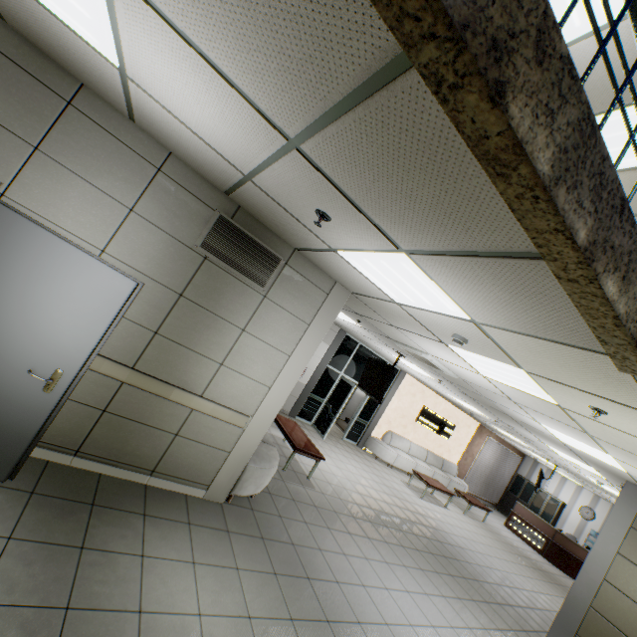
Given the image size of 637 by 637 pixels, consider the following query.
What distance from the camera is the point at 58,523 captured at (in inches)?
106

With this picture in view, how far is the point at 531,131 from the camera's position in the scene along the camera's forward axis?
35.3 inches

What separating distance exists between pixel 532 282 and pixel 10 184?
402 cm

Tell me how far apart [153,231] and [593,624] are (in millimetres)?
8811

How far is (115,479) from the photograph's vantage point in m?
3.52

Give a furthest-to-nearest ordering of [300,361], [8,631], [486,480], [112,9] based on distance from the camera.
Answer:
[486,480]
[300,361]
[8,631]
[112,9]

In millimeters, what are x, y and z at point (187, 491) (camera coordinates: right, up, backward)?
(-1630, -2151, -3967)

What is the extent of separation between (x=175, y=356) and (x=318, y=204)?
2434mm

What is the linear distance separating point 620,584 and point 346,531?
179 inches

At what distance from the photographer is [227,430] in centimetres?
406

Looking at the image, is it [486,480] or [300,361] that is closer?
[300,361]

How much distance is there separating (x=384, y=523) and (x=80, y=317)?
6758mm

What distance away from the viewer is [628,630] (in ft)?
16.3

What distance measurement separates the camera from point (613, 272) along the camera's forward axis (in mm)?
1262

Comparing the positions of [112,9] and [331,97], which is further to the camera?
[112,9]

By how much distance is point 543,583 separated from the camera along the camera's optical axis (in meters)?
9.21

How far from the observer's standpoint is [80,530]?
275 centimetres

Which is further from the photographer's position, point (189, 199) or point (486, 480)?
point (486, 480)

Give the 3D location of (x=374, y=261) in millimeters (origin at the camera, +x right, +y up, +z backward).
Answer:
(480, 488, -2717)

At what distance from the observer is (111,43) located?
6.07ft

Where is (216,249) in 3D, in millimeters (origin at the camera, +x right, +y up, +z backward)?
(-1135, 769, -3543)

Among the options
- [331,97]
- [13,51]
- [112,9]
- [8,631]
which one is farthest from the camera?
[13,51]

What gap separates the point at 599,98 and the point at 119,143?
5480 mm
